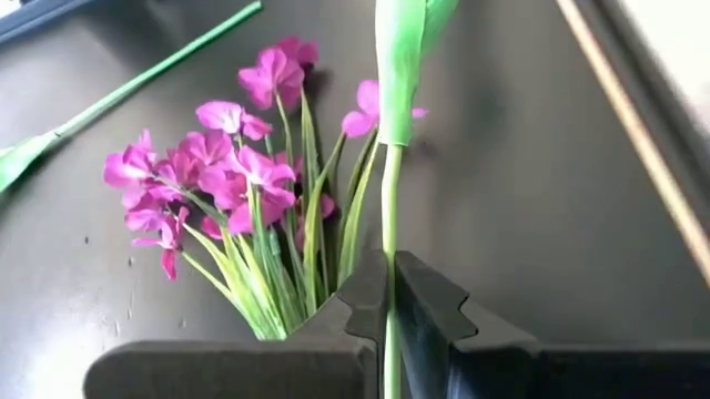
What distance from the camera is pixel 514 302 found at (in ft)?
0.51

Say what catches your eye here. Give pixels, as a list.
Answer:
- smooth green stem (391, 211)

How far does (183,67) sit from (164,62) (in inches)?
0.73

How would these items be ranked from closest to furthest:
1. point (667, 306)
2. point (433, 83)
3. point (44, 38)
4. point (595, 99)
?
1. point (667, 306)
2. point (595, 99)
3. point (433, 83)
4. point (44, 38)

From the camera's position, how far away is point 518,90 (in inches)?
7.20

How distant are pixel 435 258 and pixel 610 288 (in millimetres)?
72

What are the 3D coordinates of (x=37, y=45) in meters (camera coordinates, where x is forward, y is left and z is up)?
(0.329, 0.297, 0.145)

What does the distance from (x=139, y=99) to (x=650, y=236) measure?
1.058 feet

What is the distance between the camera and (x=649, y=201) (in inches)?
5.97

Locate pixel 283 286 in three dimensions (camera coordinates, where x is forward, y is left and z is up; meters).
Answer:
(0.166, 0.034, -0.039)

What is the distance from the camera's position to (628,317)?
14.2 centimetres

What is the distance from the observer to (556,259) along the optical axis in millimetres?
155

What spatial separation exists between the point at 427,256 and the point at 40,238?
26.9 centimetres

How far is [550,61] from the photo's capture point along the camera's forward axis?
0.599 feet

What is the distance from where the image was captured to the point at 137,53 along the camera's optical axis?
28.4cm

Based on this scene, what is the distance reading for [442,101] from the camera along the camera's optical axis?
0.19 metres

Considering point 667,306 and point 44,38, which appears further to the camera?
point 44,38

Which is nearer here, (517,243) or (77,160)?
(517,243)
